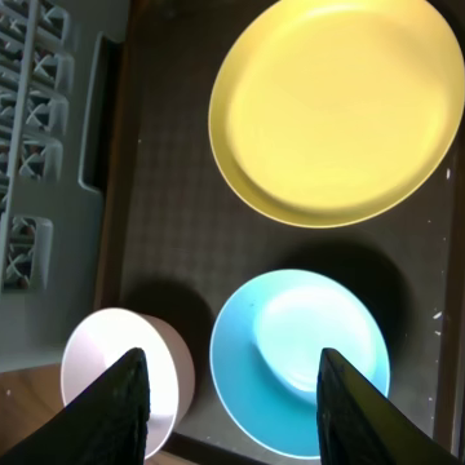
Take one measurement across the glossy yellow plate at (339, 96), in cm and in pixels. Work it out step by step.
True size ~ 18.3 cm
Edge pixels: (209, 113), (461, 113)
Size in the image = 461 - 209 = 252 px
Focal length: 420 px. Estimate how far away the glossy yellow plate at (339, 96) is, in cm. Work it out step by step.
Depth = focal length * true size / size in the image = 420 * 18.3 / 252 = 30.5 cm
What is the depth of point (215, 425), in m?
0.339
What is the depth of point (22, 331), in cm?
34.6
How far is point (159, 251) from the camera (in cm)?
37.8
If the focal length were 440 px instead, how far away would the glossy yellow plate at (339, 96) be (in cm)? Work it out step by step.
Depth = focal length * true size / size in the image = 440 * 18.3 / 252 = 32.0 cm
